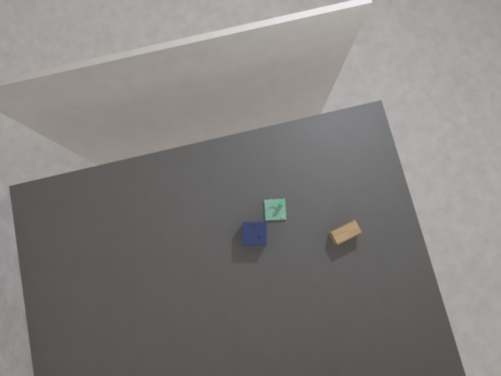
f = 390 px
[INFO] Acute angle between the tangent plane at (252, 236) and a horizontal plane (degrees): 0°
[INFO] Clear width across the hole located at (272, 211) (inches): 1.2in
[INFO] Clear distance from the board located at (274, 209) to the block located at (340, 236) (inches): 5.0in
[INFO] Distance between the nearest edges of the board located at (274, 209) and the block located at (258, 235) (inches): 0.3in
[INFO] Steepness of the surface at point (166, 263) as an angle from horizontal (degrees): 0°
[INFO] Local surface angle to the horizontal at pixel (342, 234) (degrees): 0°
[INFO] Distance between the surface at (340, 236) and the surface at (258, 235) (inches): 9.0in
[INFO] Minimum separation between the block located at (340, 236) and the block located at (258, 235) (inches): 7.1in
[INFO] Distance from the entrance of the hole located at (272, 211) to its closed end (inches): 0.2in
